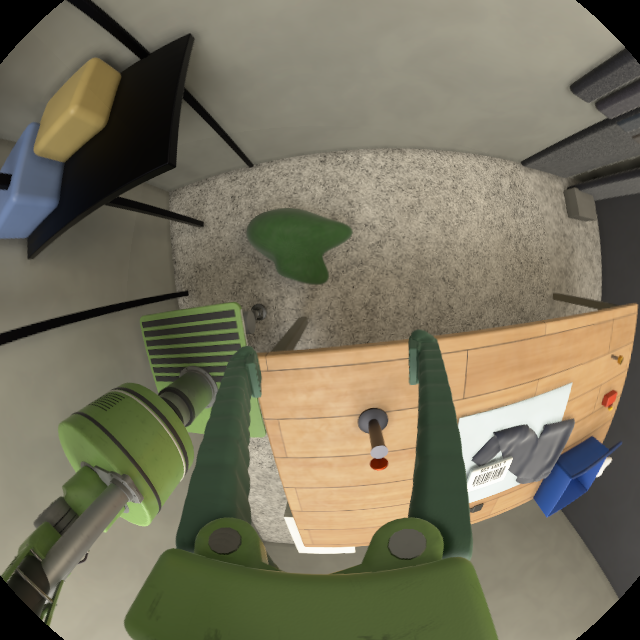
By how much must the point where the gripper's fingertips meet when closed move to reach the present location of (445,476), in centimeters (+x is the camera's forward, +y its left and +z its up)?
(-17.0, -2.7, -1.3)

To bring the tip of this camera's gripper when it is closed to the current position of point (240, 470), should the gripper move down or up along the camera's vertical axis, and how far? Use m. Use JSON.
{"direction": "down", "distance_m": 0.026}

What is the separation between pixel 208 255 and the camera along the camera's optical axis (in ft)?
4.37

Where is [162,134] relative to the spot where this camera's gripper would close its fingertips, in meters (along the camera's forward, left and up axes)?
(0.079, 0.314, 0.392)

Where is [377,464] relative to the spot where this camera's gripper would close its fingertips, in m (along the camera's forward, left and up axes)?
(0.303, -0.131, -0.325)

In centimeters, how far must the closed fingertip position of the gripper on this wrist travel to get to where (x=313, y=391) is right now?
46.3

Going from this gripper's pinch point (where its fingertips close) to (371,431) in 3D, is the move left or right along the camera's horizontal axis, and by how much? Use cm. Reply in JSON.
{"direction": "right", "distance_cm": 12.4}

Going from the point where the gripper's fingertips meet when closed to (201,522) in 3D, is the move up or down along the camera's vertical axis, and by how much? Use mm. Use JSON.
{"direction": "down", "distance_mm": 24}

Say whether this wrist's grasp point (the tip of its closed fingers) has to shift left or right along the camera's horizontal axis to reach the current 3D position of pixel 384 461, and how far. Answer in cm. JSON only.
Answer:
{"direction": "right", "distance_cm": 15.1}

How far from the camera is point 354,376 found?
0.65m

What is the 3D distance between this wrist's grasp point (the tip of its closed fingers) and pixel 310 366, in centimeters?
43.0

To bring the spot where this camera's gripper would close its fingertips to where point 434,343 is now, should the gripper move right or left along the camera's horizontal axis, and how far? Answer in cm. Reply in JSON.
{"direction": "right", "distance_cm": 8.3}

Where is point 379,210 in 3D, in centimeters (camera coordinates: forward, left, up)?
(121.9, -32.1, 59.2)

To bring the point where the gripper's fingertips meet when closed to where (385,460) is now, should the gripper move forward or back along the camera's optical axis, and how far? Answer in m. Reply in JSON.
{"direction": "forward", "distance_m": 0.313}

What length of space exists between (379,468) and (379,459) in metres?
0.03

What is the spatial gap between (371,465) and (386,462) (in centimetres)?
3.9

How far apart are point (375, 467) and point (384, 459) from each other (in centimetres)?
3.7

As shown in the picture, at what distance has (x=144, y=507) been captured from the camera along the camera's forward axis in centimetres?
33.0

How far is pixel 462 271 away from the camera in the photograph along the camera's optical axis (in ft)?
4.08

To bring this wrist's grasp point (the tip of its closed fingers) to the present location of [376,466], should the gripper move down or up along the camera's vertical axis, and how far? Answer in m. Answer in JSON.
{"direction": "down", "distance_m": 0.327}
